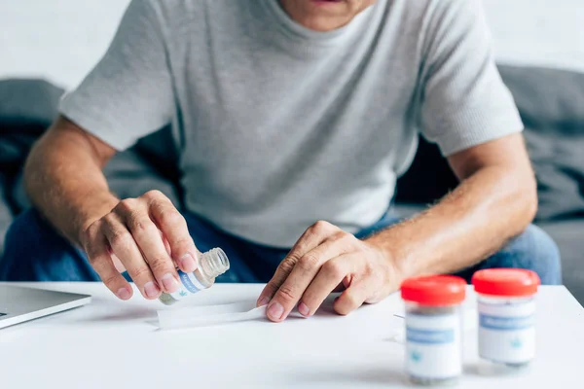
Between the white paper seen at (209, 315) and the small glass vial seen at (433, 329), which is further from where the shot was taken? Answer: the white paper
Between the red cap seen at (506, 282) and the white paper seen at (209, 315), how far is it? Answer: 26.9cm
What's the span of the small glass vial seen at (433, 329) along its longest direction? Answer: 7.3cm
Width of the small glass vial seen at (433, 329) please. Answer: 3.7cm
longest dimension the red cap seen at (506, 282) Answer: 4.7cm
